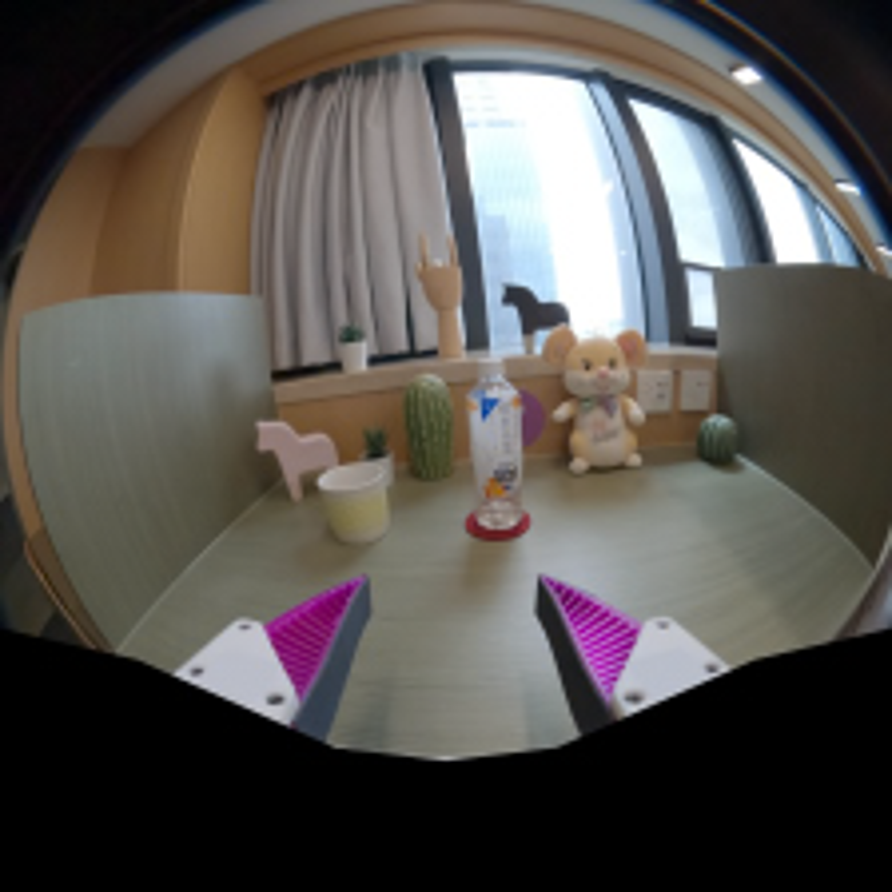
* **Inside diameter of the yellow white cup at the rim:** 8.6 cm
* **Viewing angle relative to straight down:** 72 deg
